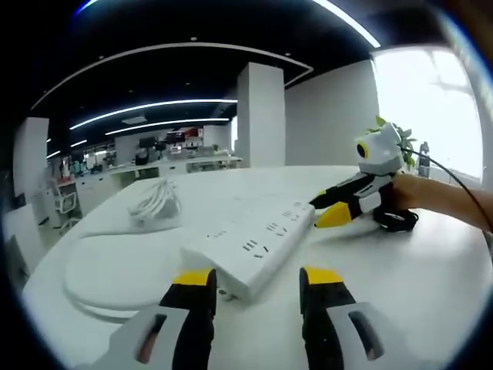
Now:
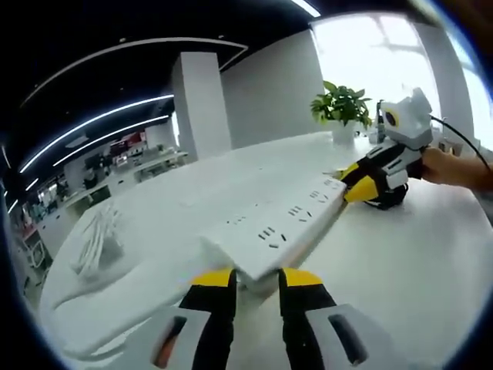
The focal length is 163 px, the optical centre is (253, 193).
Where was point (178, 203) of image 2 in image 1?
[231, 194]
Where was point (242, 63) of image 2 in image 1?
[306, 83]
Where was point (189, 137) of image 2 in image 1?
[246, 144]
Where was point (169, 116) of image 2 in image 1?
[229, 120]
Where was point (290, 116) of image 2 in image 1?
[345, 144]
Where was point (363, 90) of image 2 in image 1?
[410, 130]
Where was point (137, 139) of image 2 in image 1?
[194, 133]
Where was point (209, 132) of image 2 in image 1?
[265, 144]
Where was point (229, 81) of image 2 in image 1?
[292, 98]
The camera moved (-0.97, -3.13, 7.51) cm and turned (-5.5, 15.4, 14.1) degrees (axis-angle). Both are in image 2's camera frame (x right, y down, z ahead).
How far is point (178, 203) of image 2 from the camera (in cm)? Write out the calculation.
Same point in image 1: (231, 194)
Lens distortion: too large to triangulate
Depth by eye: about 33.3 cm
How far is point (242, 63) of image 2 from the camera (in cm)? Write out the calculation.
Same point in image 1: (306, 83)
Lens distortion: too large to triangulate
Depth by eye: about 256.8 cm
